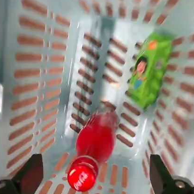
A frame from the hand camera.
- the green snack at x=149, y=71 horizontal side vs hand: right
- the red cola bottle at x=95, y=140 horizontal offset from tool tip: left: 0.2 inches
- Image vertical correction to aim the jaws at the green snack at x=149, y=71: up
